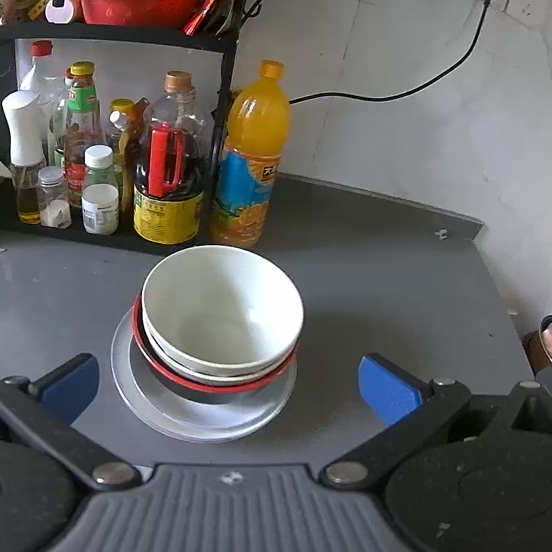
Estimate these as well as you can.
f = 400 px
**Is the white bowl at x=221, y=309 too wide to be grasped by fingers that can open only to 5 inches?
[a] Yes
[b] No**
a

**in the photo, does the orange juice bottle have to go down or up to get to the white plate at x=179, y=418?
[a] up
[b] down**
b

**On screen, must the orange juice bottle move down or up to reach the white bowl at x=221, y=309?
[a] down
[b] up**
a

